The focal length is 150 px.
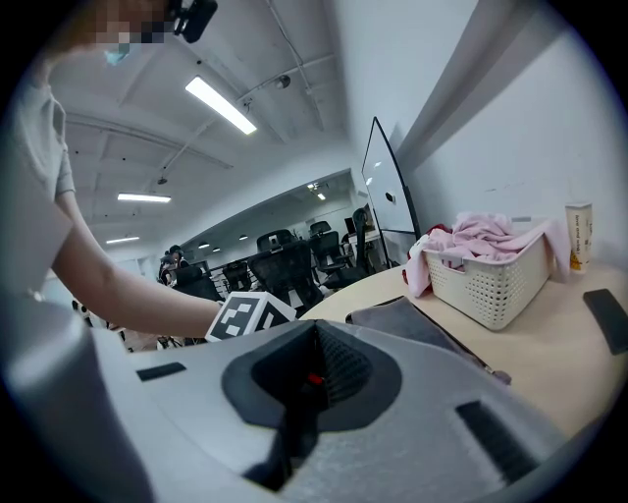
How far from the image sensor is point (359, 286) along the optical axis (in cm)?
62.1

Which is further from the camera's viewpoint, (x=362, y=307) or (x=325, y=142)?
(x=325, y=142)

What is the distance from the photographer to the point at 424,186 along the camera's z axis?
99.0 centimetres

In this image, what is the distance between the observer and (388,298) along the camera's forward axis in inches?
17.40

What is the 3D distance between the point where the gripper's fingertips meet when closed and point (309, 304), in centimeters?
116.1

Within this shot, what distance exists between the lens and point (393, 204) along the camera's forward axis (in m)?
1.128

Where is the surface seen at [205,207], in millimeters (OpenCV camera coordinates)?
(-3074, -1155, 3533)

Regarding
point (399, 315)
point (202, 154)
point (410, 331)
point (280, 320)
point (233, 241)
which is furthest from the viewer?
point (233, 241)

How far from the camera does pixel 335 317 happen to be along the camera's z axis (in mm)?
438

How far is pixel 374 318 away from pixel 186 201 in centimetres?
556.7

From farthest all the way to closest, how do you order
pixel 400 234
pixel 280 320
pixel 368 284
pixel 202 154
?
pixel 202 154 → pixel 400 234 → pixel 368 284 → pixel 280 320

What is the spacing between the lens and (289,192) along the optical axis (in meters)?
3.103

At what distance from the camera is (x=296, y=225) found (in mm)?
4431

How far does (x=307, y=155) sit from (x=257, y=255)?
2695mm

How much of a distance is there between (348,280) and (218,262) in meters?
4.726

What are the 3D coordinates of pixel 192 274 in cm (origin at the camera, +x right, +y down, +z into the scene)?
(-120.5, 25.4, 120.8)

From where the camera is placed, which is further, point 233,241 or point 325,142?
point 233,241

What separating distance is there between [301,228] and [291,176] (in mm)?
1760

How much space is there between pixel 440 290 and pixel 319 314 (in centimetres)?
37.4

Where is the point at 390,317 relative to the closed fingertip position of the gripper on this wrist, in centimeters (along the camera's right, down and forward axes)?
(13.8, 6.7, 12.2)

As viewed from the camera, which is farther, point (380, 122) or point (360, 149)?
point (360, 149)

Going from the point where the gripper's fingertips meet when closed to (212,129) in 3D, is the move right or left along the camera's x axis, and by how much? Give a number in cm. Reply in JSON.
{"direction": "left", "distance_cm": 184.8}

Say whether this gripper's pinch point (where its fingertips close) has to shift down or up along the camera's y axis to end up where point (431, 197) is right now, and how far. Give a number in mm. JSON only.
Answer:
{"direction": "up", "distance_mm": 452}

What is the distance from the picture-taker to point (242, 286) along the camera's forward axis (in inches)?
115.63

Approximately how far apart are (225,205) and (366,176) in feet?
11.166

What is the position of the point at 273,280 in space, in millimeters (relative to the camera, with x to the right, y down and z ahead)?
(-340, 258, 1168)

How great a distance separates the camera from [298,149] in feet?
9.327
